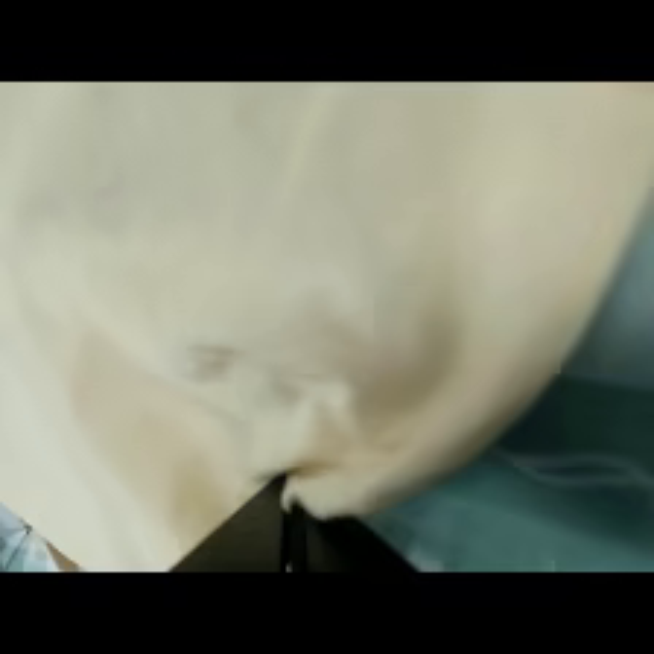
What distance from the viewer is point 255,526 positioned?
153 millimetres

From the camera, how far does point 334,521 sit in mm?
156

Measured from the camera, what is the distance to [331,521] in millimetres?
157
